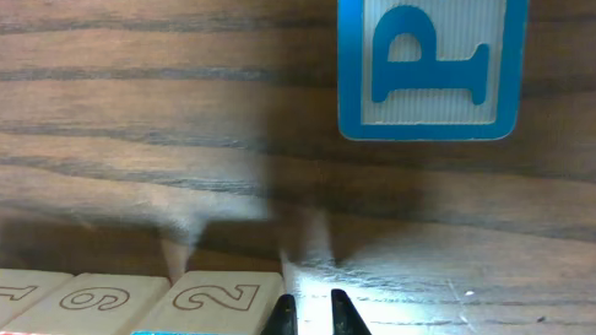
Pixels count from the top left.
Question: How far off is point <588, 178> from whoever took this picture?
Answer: about 3.7 in

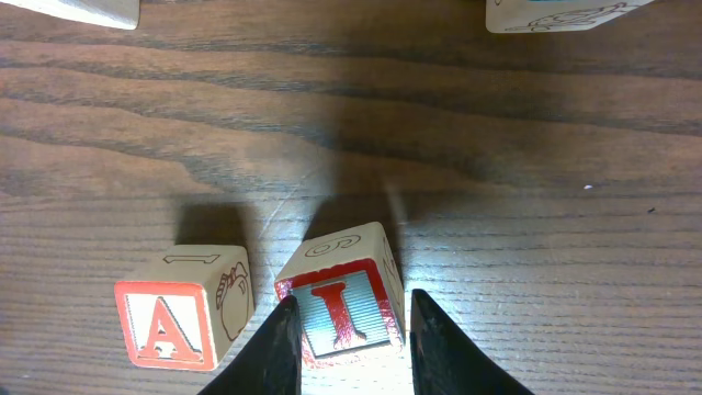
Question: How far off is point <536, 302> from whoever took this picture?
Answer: about 4.6 in

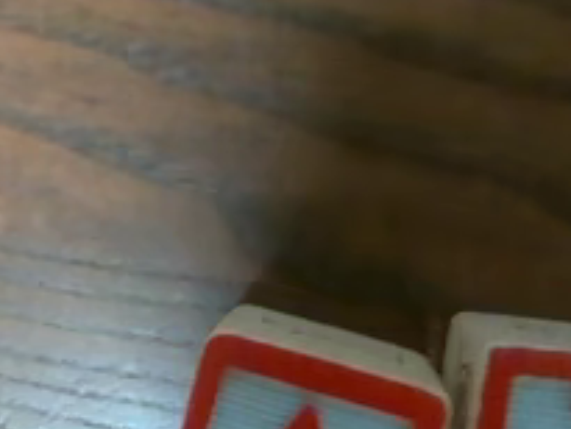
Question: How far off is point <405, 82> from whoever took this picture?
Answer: about 5.3 in

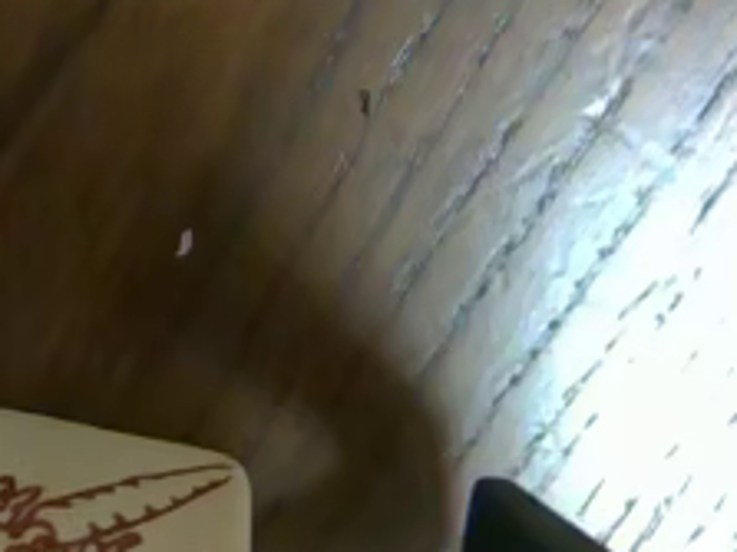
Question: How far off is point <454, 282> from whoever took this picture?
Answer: about 4.0 in

